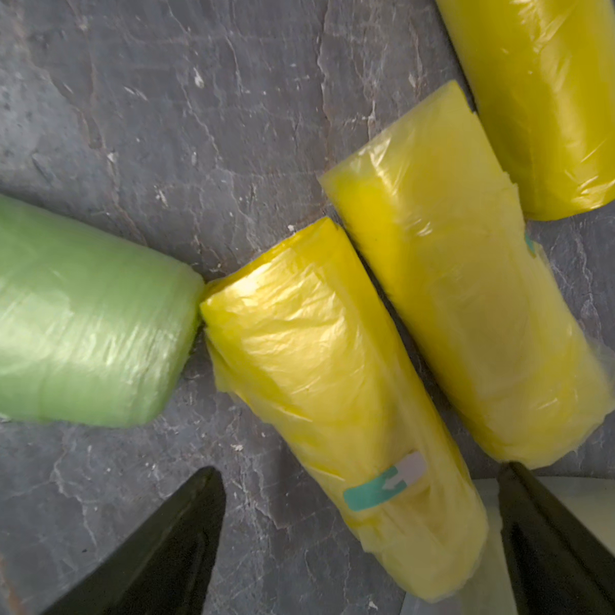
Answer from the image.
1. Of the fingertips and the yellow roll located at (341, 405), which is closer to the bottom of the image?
The fingertips.
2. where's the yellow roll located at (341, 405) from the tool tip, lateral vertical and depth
Left by 0.6cm, up by 0.7cm, forward by 2.5cm.
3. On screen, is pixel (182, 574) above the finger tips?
No.
